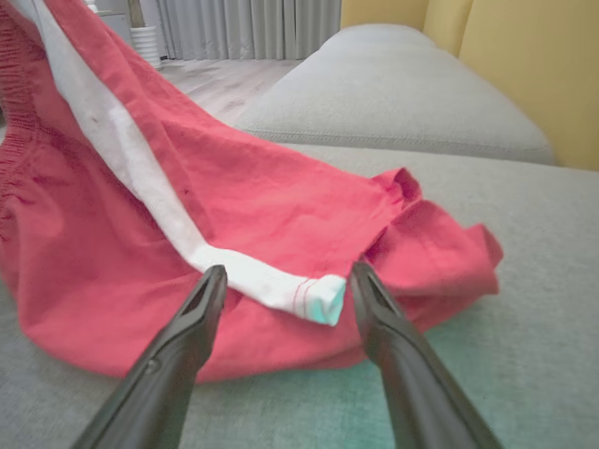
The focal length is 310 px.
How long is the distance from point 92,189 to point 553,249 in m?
0.284

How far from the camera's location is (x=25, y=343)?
0.140 m

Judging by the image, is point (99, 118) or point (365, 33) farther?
point (365, 33)

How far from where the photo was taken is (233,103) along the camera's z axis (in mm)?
1964

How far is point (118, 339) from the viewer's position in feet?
0.429

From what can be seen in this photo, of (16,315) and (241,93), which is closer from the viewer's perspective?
(16,315)

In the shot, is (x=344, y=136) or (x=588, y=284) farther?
(x=344, y=136)

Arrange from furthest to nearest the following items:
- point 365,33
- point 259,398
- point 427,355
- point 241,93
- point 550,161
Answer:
point 241,93, point 365,33, point 550,161, point 259,398, point 427,355

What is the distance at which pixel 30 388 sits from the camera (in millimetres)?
123

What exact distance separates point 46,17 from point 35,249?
0.410 ft

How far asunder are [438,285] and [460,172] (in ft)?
0.675

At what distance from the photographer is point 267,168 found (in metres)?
0.205

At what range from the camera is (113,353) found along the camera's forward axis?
0.411 ft

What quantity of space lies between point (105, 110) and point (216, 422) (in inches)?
6.56

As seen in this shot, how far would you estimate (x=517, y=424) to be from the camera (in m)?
0.113

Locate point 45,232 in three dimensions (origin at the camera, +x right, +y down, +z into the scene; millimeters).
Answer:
(-130, 4, 149)

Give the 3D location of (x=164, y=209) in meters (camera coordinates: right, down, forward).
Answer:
(-0.071, -0.008, 0.159)

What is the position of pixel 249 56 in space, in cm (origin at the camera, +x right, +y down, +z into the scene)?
(-54.5, -180.8, 343.6)

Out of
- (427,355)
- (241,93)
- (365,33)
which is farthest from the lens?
(241,93)

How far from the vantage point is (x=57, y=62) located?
162mm

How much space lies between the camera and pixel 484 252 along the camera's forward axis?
123mm

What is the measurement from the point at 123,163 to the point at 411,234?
0.154 m

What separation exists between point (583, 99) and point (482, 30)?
71.2 cm
